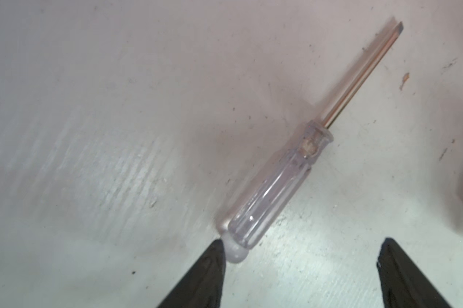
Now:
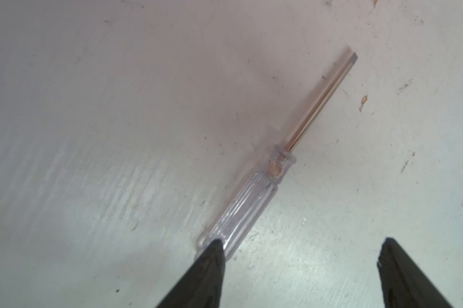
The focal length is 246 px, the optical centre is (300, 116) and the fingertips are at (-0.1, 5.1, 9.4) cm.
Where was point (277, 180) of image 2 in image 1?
[312, 160]
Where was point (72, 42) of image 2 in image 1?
out of view
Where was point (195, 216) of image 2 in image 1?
[219, 195]
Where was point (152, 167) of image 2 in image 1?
[174, 138]
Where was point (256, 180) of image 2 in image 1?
[289, 159]
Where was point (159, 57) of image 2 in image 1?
[186, 13]
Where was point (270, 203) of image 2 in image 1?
[302, 185]
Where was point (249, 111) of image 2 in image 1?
[283, 81]
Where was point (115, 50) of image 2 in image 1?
[137, 1]
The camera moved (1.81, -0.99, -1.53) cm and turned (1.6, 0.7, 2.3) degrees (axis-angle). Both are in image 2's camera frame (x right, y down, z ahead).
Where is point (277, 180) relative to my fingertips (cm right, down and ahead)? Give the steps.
In image 1: (312, 160)
Lens distortion: small
With the camera's turn undone = (312, 160) rotated by (-1.6, -0.7, -2.3) degrees = (311, 167)
Shift in x = 311 - 277 = 34 px
Pixels from centre = 311 - 300 = 11 px
Depth = (focal length * move right - pixels from centre * move ahead) / shift = (246 * 1.81 - 11 * (-1.53)) / 34 = (445.26 - (-16.83)) / 34 = 462.09 / 34 = 13.6 cm
Right of the camera: about -1.3 cm
Down from the camera: about 3.3 cm
Offset = (right, down, depth) - fingertips = (-1.3, 3.3, 13.6) - (-0.1, 5.1, 9.4) = (-1.2, -1.8, 4.2) cm
Would closing now pinch that exact spot? no
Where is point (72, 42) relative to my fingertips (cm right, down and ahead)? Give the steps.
In image 1: out of view, so can't triangulate
Estimated depth: about 11.5 cm
Right of the camera: about -10.7 cm
Down from the camera: about -3.2 cm
Offset = (right, down, depth) - fingertips = (-10.7, -3.2, 11.5) - (-0.1, 5.1, 9.4) = (-10.6, -8.3, 2.1) cm
Would closing now pinch that exact spot? no
